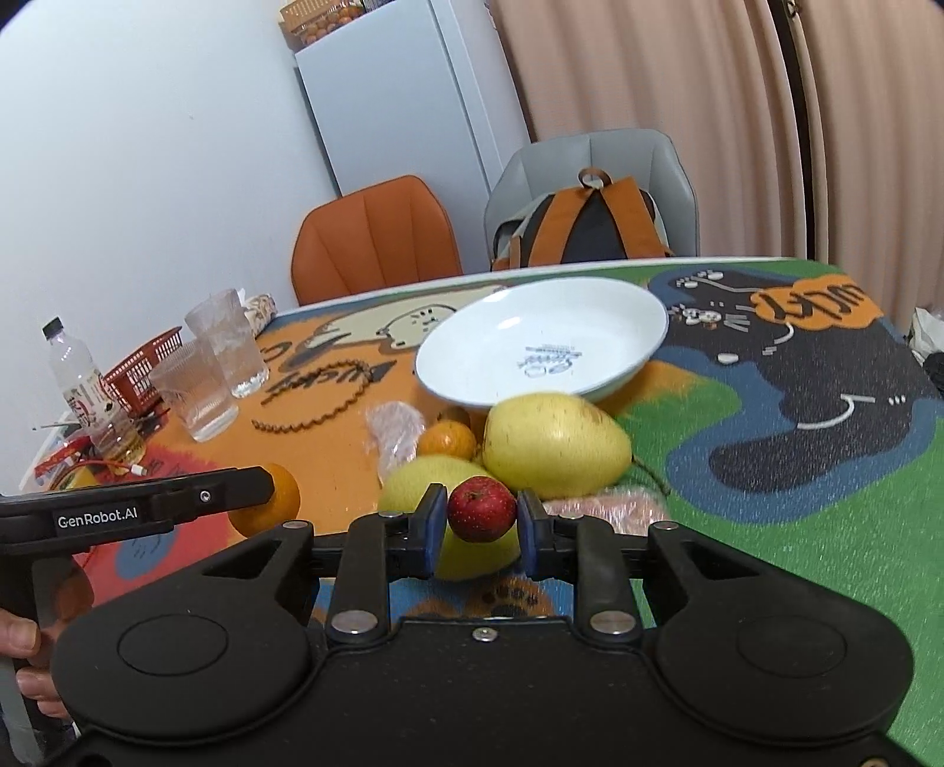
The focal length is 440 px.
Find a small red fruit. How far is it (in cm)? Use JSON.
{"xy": [483, 510], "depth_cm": 12.7}
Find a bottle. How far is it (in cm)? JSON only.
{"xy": [106, 422], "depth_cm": 40.4}
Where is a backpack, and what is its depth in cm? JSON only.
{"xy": [607, 219], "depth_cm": 75.3}
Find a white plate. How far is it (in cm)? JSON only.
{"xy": [582, 337], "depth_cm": 38.3}
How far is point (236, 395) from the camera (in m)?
0.497
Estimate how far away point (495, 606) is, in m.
0.200
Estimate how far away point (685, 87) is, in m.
1.090
